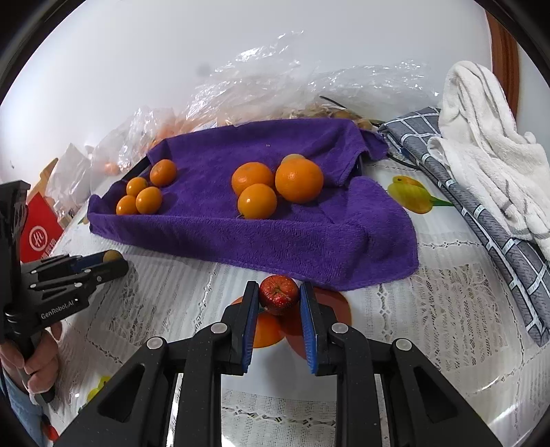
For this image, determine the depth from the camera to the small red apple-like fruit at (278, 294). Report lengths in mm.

About 108 mm

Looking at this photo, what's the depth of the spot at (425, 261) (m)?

About 0.132 m

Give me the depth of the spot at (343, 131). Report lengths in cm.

About 23.7 cm

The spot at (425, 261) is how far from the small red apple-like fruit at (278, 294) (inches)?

About 4.4 in

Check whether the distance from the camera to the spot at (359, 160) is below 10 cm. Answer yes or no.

No

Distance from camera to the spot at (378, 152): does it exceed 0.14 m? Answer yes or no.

Yes

